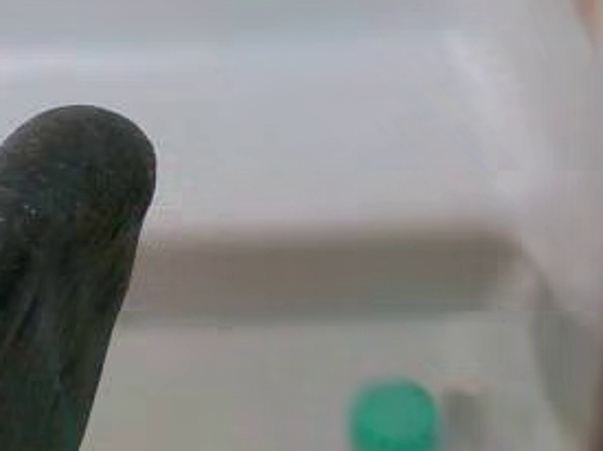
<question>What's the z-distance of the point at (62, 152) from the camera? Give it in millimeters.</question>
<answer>That's 87 mm.</answer>
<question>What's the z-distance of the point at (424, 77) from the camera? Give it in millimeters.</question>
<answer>That's 214 mm.</answer>
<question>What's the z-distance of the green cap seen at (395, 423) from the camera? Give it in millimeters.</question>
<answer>That's 276 mm.</answer>
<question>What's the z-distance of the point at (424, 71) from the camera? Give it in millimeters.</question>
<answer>That's 214 mm.</answer>
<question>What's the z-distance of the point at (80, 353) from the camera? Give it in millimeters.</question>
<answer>That's 82 mm.</answer>
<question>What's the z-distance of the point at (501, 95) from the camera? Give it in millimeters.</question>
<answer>That's 203 mm.</answer>
